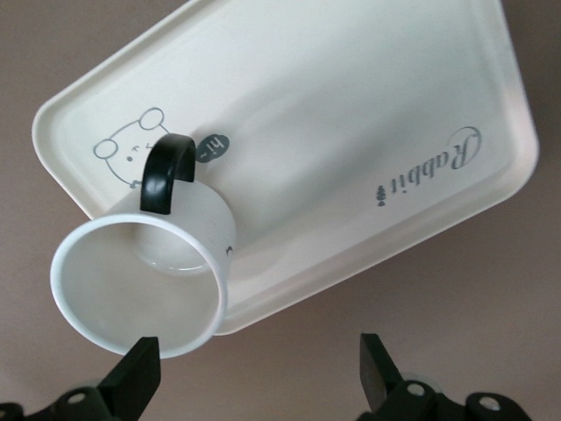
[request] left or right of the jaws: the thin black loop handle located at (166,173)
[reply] left
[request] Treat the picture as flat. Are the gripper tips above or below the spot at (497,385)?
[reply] above
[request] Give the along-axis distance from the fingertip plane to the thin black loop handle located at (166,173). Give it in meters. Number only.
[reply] 0.018
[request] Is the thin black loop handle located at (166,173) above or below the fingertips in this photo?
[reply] above
